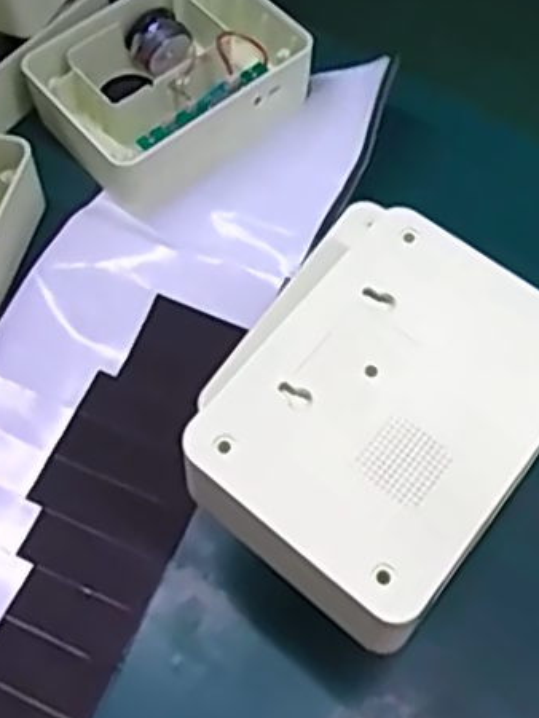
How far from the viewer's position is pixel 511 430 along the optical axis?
0.346 metres

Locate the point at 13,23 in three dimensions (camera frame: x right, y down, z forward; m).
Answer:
(-0.148, -0.193, 0.522)

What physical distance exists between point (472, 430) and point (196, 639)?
161mm

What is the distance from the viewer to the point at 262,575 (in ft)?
1.433

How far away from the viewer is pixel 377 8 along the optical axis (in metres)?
0.643

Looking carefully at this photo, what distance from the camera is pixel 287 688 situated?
0.419 meters

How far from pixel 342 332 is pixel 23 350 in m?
0.192

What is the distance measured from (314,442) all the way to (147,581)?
0.130m

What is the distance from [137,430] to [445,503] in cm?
18.0

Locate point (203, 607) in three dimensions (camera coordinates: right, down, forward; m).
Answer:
(-0.029, 0.107, 0.429)

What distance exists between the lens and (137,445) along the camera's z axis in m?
0.461

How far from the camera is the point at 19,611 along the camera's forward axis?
0.427 metres

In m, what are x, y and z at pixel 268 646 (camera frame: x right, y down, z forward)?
(-0.001, 0.122, 0.425)

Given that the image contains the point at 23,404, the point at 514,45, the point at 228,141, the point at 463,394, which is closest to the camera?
the point at 463,394

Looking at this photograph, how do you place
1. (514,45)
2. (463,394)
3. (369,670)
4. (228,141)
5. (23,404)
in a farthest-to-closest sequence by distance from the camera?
1. (514,45)
2. (228,141)
3. (23,404)
4. (369,670)
5. (463,394)

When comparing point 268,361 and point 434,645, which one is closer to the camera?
point 268,361

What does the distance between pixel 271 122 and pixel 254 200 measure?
51mm

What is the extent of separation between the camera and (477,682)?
16.55 inches

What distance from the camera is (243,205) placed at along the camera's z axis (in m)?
0.524

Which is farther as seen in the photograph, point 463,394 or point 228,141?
point 228,141

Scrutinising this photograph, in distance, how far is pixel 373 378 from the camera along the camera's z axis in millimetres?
358

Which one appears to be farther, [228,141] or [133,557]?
[228,141]

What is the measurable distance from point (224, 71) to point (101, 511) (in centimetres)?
25.1
